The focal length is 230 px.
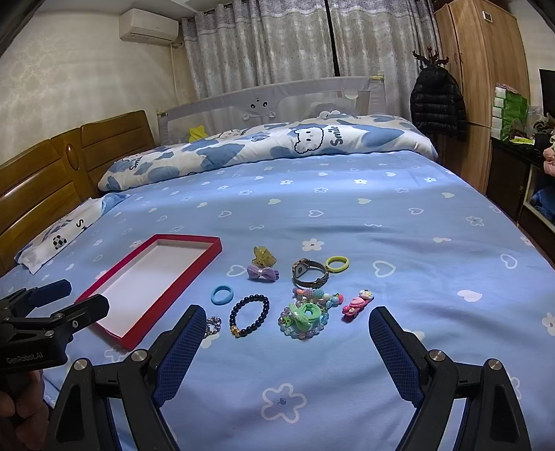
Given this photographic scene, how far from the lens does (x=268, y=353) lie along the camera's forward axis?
0.763ft

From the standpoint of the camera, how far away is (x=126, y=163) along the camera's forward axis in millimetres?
1321

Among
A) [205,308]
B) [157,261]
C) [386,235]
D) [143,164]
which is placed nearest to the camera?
[205,308]

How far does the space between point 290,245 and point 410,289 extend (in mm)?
236

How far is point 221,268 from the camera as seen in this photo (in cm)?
41.1

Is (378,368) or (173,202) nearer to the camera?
(378,368)

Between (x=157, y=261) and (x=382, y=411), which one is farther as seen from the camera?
(x=157, y=261)

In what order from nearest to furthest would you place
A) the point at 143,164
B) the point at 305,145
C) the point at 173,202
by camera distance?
the point at 173,202 < the point at 305,145 < the point at 143,164

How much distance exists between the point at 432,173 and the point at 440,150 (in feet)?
5.68

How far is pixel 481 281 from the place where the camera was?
242 mm

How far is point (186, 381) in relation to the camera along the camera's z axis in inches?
7.95

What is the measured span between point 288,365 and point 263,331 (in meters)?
0.06

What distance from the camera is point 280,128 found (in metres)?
1.30

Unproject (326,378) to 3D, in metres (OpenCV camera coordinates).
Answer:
(0.048, 0.150, 0.189)

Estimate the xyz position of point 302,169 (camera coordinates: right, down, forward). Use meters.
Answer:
(0.097, -0.224, 0.901)

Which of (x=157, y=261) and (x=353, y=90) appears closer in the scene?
(x=157, y=261)

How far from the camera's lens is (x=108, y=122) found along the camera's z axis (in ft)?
4.27

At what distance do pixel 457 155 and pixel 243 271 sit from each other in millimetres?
2326

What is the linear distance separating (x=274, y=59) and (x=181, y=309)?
2429 mm

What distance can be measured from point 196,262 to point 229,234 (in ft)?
0.47

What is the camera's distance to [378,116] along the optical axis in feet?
4.23

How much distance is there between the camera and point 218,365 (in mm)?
223

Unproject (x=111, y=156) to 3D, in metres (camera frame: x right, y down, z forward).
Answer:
(-1.239, -0.544, 1.352)
